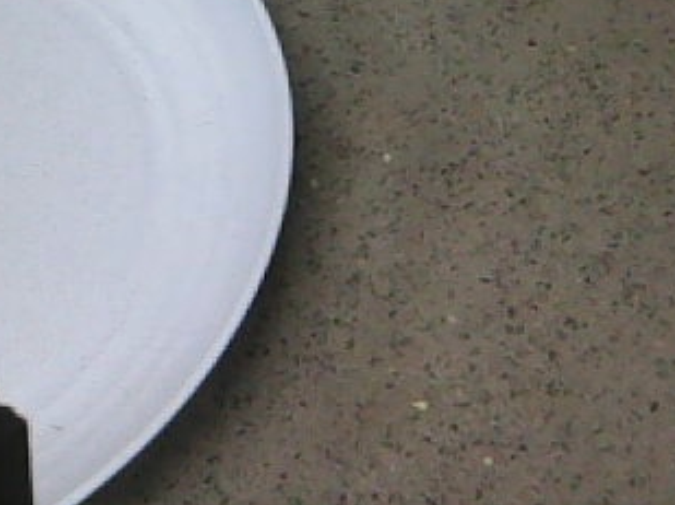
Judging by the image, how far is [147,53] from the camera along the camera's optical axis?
301 millimetres

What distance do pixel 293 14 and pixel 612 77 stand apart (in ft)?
0.32

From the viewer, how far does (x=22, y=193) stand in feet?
0.93

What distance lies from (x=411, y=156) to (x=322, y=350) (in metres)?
0.06

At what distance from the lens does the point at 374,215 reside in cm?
29.0

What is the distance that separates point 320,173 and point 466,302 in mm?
54

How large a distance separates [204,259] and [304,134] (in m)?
0.06

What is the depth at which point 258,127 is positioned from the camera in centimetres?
27.3

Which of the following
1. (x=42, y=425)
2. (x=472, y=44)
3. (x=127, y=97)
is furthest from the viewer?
(x=472, y=44)

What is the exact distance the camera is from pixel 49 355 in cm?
26.3

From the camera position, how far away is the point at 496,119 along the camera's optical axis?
0.31m

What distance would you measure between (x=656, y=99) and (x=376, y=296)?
106 mm

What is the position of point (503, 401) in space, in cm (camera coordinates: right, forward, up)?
(4.1, 26.9, -3.6)

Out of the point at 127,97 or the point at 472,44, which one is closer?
the point at 127,97

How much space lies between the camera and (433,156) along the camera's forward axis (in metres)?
0.30

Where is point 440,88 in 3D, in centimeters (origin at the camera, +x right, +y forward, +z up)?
(3.0, 31.1, 4.8)

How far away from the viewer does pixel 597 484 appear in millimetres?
261

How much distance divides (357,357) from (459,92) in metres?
0.09

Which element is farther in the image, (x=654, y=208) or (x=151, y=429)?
(x=654, y=208)

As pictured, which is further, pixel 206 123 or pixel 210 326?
pixel 206 123

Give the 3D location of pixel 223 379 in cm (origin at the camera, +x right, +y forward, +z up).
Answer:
(-2.8, 26.7, -3.1)

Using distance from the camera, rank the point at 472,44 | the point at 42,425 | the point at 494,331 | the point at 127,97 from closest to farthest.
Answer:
the point at 42,425 < the point at 494,331 < the point at 127,97 < the point at 472,44

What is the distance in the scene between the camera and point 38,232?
27.8cm
